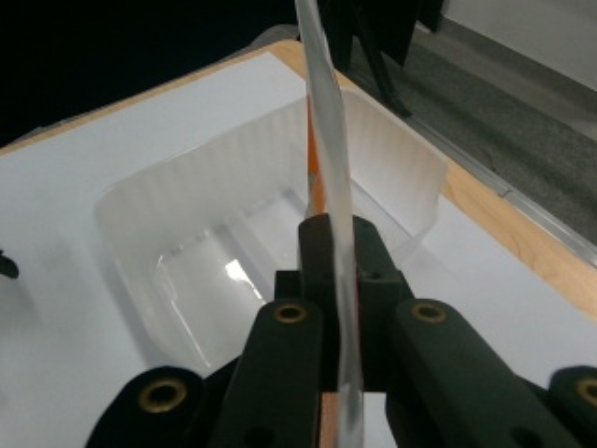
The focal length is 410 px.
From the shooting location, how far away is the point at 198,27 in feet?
4.173

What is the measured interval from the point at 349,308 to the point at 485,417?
3.2cm

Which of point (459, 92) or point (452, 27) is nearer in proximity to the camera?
point (459, 92)

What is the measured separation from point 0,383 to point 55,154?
0.246 metres

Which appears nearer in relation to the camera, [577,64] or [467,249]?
[467,249]

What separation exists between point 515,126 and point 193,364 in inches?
58.56

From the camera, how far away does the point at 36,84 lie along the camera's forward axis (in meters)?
1.068

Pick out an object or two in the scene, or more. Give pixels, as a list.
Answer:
- clear plastic container (185, 213)
- pouch (327, 140)

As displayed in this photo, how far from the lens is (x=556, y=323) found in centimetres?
32.3

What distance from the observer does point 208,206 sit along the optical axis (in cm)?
35.6

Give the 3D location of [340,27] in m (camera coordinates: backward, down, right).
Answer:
(-1.467, -0.715, 0.152)

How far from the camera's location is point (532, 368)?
0.304 metres

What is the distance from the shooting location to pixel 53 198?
0.404 meters

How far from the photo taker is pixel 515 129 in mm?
1424

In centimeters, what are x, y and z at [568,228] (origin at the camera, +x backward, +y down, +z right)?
(-118.5, 1.4, 79.2)

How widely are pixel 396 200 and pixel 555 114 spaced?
1438 mm

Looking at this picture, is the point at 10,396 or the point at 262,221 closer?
the point at 10,396

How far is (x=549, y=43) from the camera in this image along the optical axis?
1461 millimetres
